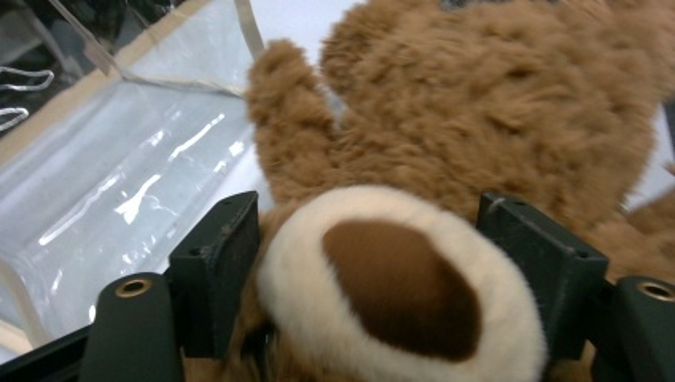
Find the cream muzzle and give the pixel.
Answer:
(398, 293)

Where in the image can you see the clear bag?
(120, 177)

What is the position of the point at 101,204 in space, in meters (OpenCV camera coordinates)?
(-0.182, 0.010, 0.264)

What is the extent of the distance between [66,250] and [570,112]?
1.014 feet

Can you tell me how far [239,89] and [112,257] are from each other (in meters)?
0.179

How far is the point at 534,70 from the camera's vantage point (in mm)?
134

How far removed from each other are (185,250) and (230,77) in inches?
12.25

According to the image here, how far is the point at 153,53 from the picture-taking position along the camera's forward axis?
39.5cm

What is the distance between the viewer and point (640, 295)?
63 mm

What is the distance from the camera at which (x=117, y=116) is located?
13.08 inches

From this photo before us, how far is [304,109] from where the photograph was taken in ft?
0.522

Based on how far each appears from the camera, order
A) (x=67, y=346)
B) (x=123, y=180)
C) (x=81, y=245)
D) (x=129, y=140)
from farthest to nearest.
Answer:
1. (x=129, y=140)
2. (x=123, y=180)
3. (x=81, y=245)
4. (x=67, y=346)

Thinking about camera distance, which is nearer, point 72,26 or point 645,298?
point 645,298

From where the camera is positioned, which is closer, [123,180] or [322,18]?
[123,180]

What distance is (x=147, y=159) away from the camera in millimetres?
288

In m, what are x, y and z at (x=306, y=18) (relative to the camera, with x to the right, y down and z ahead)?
(-0.037, -0.204, 0.406)

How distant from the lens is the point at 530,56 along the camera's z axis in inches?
5.28

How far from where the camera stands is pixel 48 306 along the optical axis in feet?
0.705

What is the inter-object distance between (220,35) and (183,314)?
41.0 cm
